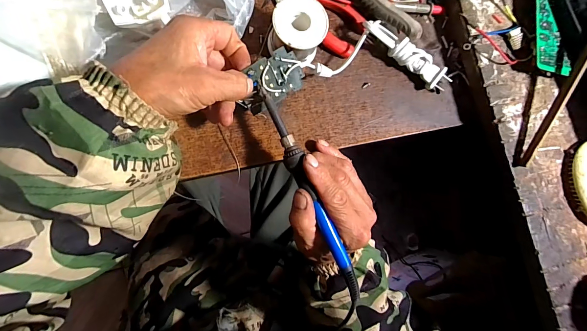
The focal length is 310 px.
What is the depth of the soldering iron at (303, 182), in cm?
28.4
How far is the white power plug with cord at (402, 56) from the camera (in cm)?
33.6
